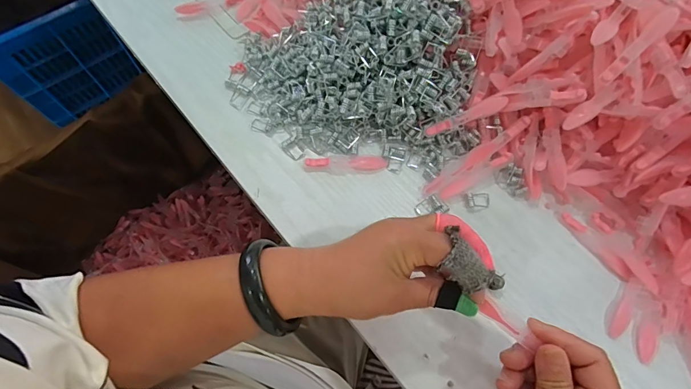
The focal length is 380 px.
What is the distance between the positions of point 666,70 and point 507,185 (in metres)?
0.15

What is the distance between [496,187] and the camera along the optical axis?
0.37m

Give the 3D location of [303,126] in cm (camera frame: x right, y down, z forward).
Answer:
(-4.2, -6.7, 37.7)

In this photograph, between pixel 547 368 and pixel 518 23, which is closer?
pixel 547 368

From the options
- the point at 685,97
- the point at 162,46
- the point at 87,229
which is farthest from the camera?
the point at 87,229

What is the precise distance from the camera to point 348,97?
0.36m

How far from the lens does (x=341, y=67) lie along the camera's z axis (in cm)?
36.5

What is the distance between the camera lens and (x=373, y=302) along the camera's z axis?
24.9 centimetres

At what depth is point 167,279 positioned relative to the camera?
27.1cm

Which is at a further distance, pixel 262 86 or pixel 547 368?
pixel 262 86

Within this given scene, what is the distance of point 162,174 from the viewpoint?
1.03 metres

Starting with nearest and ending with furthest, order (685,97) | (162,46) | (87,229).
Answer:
(685,97)
(162,46)
(87,229)

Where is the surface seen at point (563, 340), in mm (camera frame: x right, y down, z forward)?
(141, 95, 247)

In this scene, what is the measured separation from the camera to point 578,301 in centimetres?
32.7

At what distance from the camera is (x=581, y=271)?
0.34 meters

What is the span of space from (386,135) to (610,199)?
0.22m

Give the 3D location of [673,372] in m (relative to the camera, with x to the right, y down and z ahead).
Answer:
(0.263, 0.143, 0.306)

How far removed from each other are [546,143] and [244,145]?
284 millimetres

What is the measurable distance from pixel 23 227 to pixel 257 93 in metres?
0.78

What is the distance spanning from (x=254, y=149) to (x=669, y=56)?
0.36 meters

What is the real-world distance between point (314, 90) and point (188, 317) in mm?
231

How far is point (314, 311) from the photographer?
0.860ft

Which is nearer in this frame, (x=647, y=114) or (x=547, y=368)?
(x=547, y=368)
